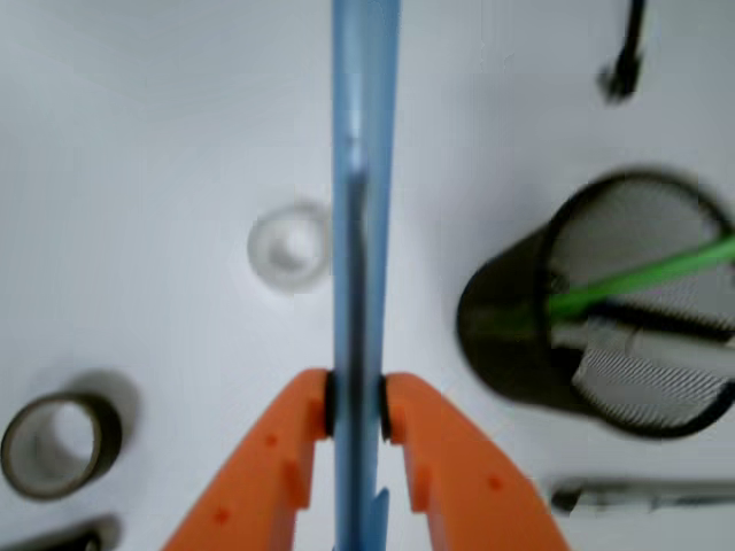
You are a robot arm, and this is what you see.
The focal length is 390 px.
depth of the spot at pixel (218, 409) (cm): 21.6
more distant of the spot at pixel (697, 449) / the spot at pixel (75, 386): spot at pixel (697, 449)
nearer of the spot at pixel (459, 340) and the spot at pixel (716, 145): spot at pixel (459, 340)
